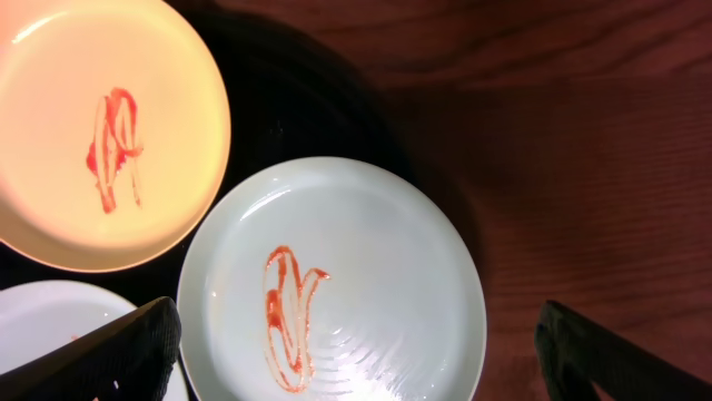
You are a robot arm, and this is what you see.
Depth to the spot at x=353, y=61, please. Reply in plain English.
Seen from the camera, the spot at x=353, y=61 lies at a depth of 9.8 in.
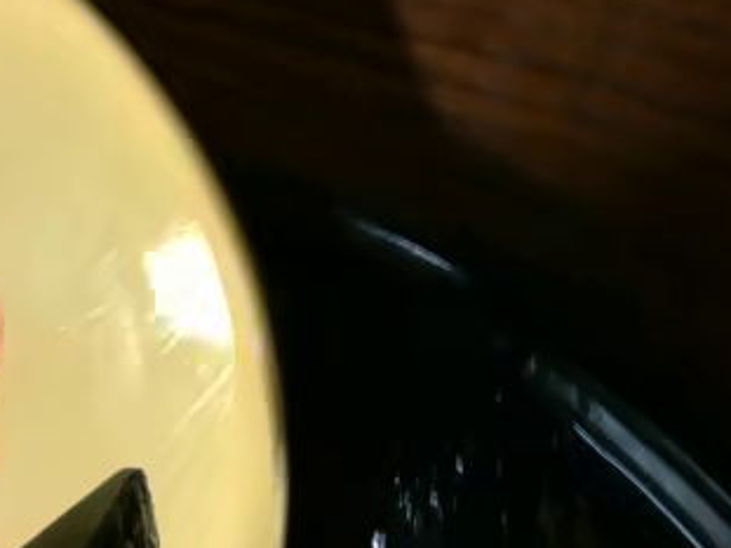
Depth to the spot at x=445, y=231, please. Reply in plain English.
Seen from the camera, the spot at x=445, y=231 lies at a depth of 5.6 in.
